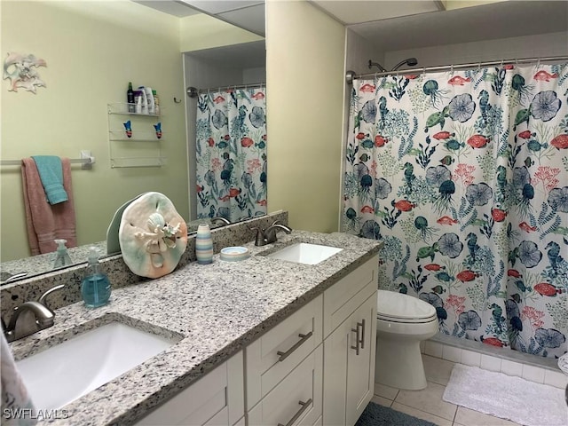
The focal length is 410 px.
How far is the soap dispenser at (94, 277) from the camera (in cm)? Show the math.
Endpoints: (92, 246), (97, 307)
True span ≈ 17.0 cm
Span in pixels = √((97 - 92)² + (307 - 246)²) = 61 px
Depth = focal length · true span / span in pixels = 410 · 17.0 / 61 = 114.3 cm
